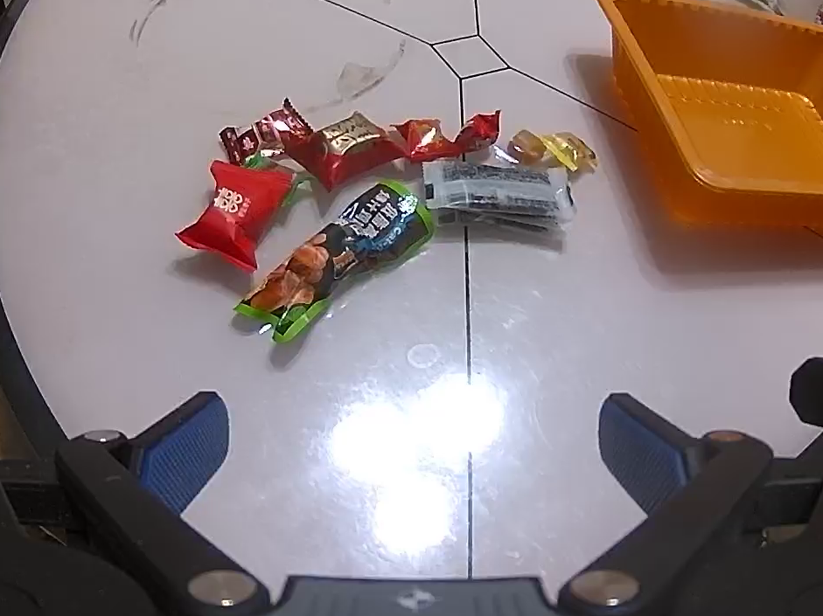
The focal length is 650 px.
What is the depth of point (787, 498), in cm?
7.9
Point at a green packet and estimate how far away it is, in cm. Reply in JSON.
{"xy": [385, 224], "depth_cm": 35.3}
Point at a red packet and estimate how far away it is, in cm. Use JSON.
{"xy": [244, 204], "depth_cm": 34.0}
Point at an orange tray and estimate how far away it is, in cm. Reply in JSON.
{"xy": [759, 114], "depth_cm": 49.8}
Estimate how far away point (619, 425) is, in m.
0.129
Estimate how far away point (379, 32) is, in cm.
49.2
